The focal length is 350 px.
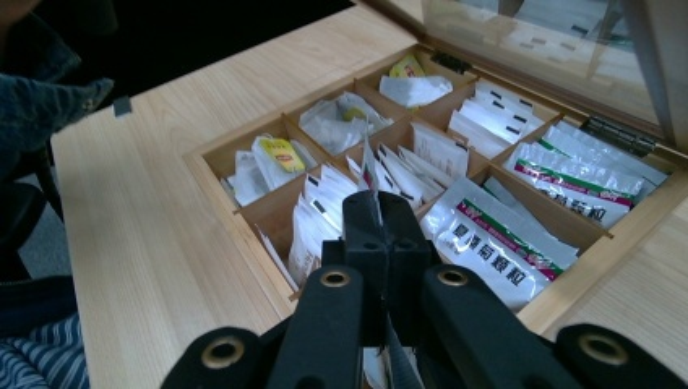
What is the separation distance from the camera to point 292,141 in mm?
268

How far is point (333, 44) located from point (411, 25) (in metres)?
0.23

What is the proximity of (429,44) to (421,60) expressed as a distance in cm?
1.5

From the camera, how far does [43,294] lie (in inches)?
11.96

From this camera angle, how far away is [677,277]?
0.23m

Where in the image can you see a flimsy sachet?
[369, 174]

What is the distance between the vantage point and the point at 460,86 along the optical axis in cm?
26.7

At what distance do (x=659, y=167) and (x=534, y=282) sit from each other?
11.0 centimetres

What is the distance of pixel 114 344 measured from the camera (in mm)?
239

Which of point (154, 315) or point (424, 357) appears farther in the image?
point (154, 315)

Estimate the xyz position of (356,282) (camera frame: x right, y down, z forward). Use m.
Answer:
(0.002, 0.017, 0.069)

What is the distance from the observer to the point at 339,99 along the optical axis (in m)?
0.29

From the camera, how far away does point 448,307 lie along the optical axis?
2.45 inches

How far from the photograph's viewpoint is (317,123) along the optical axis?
0.895 ft

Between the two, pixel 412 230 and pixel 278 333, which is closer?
pixel 278 333

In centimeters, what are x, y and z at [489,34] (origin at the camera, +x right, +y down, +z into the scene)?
(9.8, -10.7, 23.6)

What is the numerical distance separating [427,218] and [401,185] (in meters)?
0.03

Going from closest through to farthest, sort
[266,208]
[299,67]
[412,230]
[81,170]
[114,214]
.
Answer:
1. [412,230]
2. [266,208]
3. [114,214]
4. [81,170]
5. [299,67]
